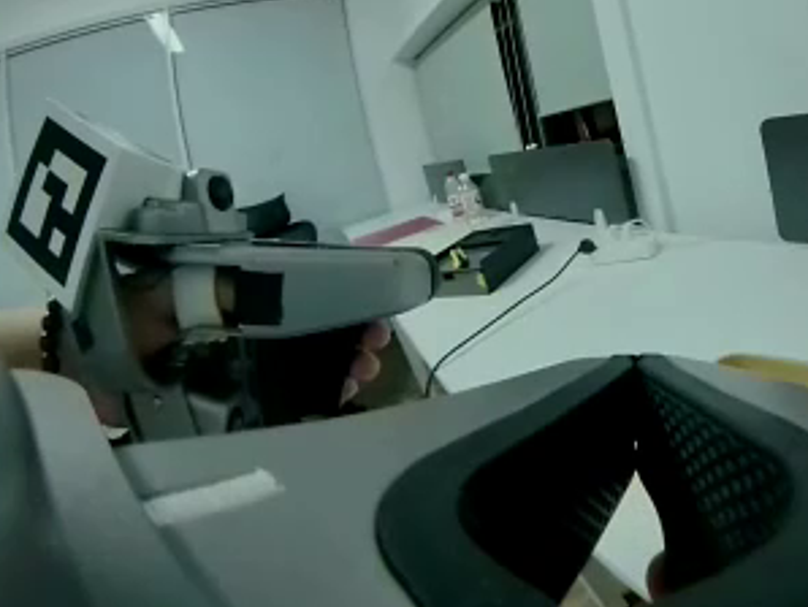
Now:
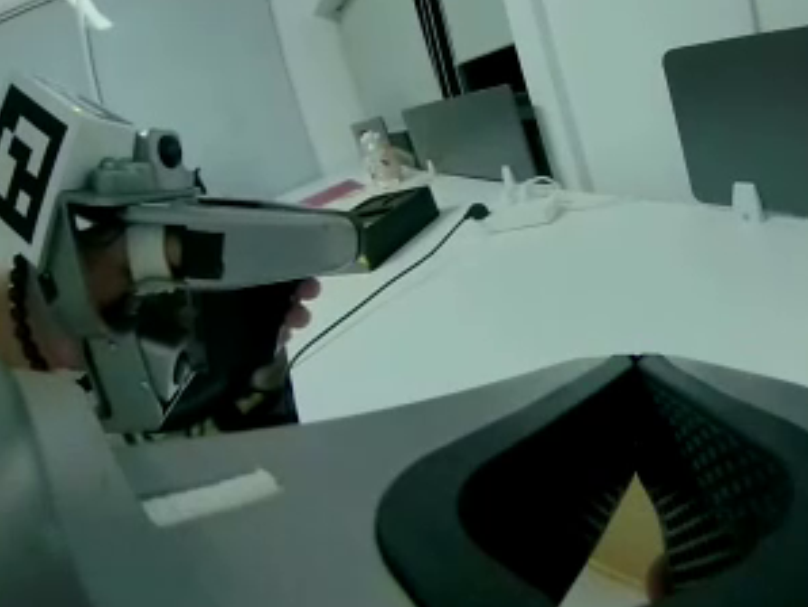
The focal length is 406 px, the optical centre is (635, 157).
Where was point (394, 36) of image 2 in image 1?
[475, 87]
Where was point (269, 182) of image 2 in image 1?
[341, 216]
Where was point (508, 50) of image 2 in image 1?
[600, 106]
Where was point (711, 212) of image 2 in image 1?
[794, 249]
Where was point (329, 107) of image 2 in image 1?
[401, 148]
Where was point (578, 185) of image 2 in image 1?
[664, 227]
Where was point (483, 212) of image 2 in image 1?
[591, 247]
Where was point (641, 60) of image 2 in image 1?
[730, 122]
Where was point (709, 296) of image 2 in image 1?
[805, 308]
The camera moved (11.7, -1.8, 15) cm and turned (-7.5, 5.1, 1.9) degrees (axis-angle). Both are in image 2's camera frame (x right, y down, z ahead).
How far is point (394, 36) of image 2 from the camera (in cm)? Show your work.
Same point in image 1: (475, 87)
Lens distortion: too large to triangulate
Depth ~ 171.0 cm
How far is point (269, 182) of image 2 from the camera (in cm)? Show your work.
Same point in image 1: (341, 216)
Lens distortion: too large to triangulate
Depth ~ 197.1 cm
